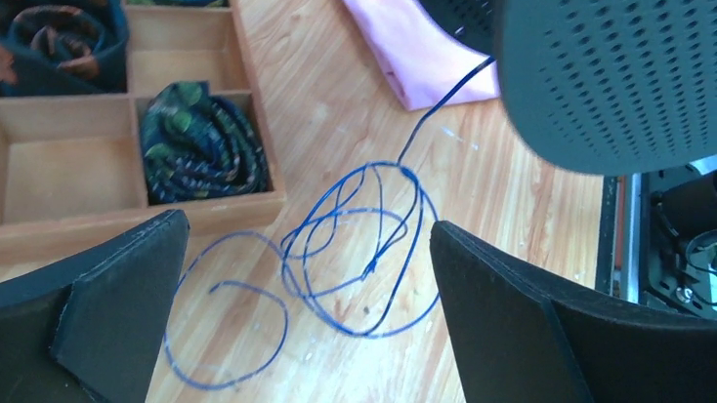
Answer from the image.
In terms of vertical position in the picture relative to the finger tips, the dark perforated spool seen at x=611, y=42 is further up.
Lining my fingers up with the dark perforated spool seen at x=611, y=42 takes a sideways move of 2.5 inches right.
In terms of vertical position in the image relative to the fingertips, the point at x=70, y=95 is further up.
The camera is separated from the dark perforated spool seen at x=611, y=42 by 3.4 inches.
